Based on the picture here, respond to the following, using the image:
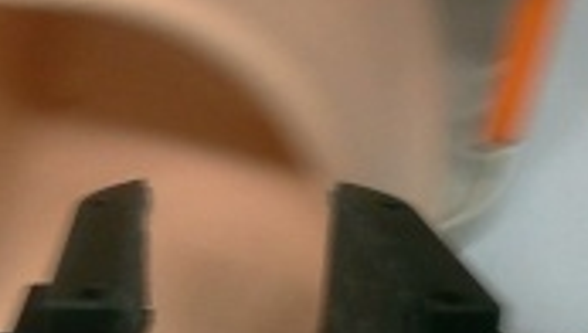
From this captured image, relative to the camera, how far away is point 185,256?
0.567 feet

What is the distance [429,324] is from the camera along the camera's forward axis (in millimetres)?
75

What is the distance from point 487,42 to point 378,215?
0.133m

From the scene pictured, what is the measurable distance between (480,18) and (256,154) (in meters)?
0.081

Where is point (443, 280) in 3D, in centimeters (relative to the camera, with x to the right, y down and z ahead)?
(1.5, 1.2, 8.0)

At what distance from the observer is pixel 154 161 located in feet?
0.593

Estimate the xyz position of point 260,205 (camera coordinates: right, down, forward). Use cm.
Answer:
(-0.9, 1.0, 17.9)

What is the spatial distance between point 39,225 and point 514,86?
114 millimetres

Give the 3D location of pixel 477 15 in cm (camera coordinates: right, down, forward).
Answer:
(5.0, -4.2, 22.3)

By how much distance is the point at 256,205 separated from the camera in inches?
7.05

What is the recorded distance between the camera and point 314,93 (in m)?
0.122

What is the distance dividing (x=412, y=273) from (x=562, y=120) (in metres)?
0.133

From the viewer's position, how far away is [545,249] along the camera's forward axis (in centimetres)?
17.7

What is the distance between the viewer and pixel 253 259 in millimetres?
173

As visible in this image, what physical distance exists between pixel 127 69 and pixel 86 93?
12 millimetres

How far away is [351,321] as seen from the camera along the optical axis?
0.093m

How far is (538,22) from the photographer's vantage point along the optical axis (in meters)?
0.169

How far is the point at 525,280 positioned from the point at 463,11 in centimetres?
8.7
